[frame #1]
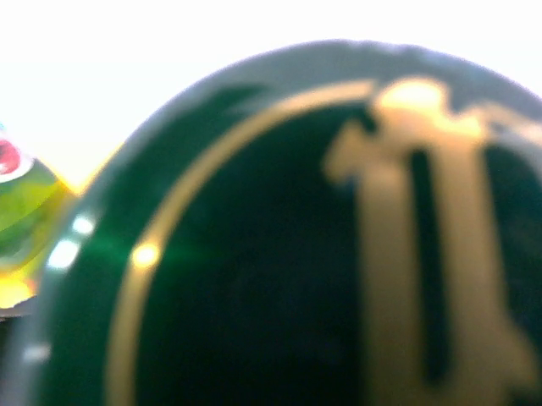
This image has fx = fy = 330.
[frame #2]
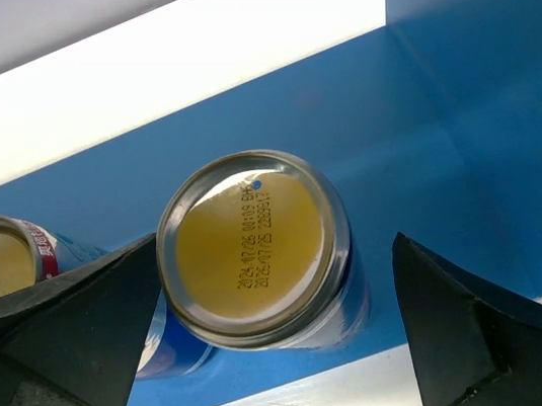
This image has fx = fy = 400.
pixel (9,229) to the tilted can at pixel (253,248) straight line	7.5 cm.
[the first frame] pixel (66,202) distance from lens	19.8 cm.
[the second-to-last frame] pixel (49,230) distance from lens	18.8 cm.
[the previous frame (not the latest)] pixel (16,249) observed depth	17.5 cm.
